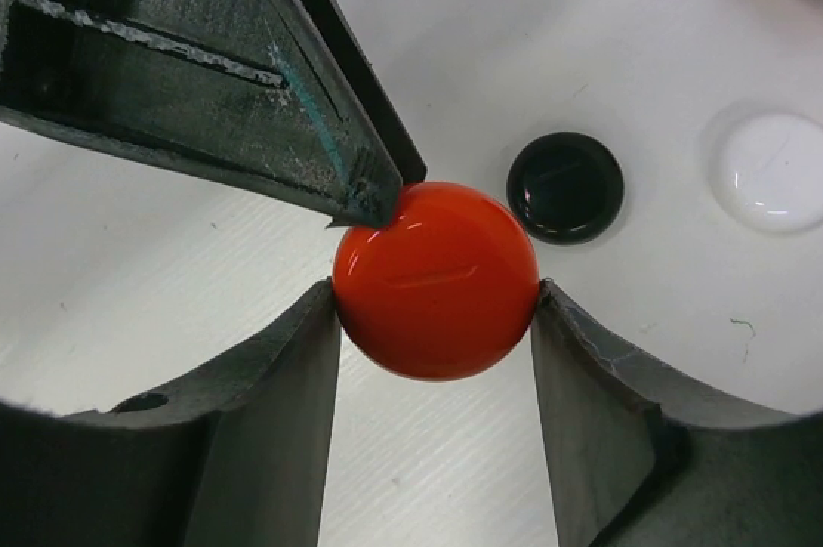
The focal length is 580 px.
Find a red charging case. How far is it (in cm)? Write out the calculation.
Location: (434, 271)
Endpoints: (357, 345), (518, 225)
Apparent size = √((518 - 357)² + (345 - 225)²) = 201 px
Real size ≈ 4.6 cm
Distance from the camera = focal length × real size / apparent size = 580 × 4.6 / 201 = 13.3 cm
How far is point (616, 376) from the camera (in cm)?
8.5
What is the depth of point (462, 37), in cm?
28.2
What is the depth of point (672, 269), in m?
0.24
